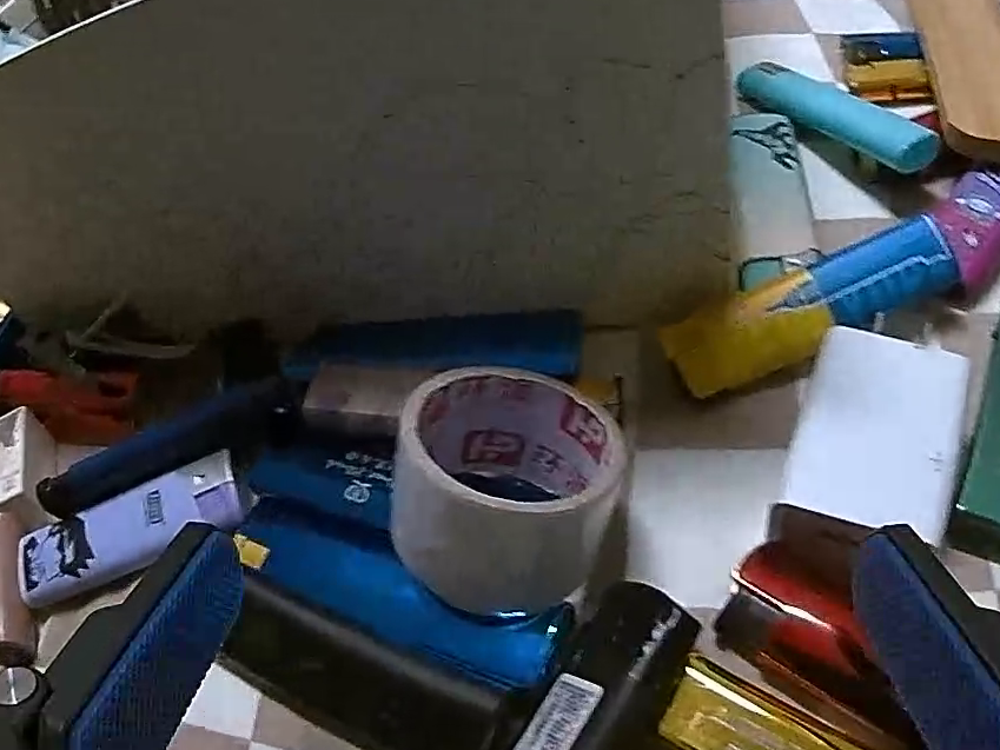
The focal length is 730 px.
Question: How far is the grey tape roll seen at [508, 465] from the gold lighter seen at [743, 747]?
Answer: About 0.08 metres.

Question: How wide is the grey tape roll seen at [508, 465], for grasping purposes?
Answer: About 0.04 metres.

